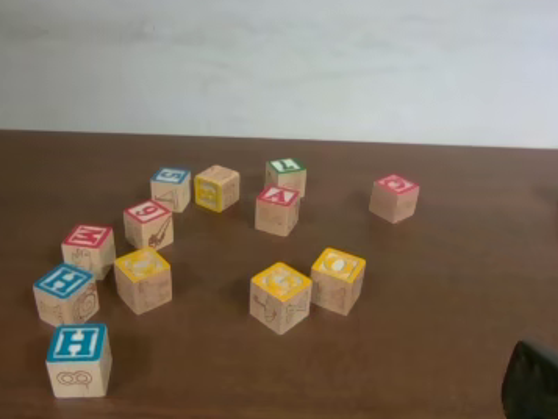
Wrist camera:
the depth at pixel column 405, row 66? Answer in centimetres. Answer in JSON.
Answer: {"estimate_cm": 59.4}
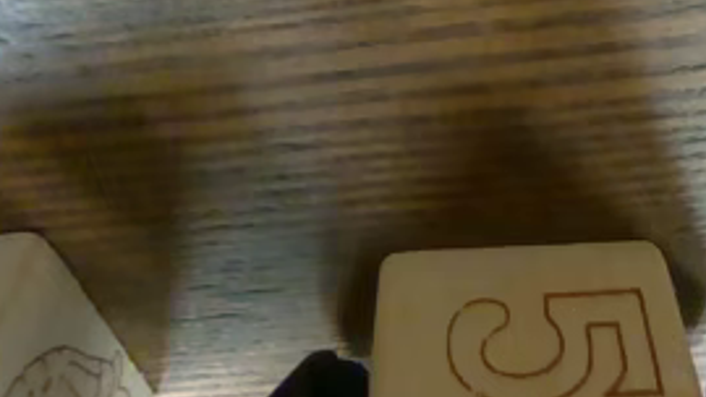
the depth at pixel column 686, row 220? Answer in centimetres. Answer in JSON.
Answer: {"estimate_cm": 8.5}
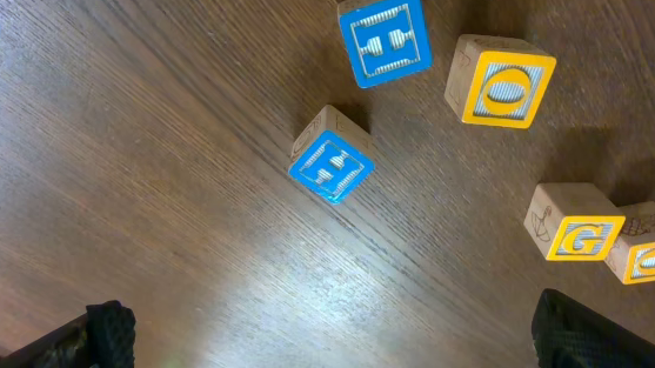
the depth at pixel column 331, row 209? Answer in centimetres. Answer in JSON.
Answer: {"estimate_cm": 22.7}
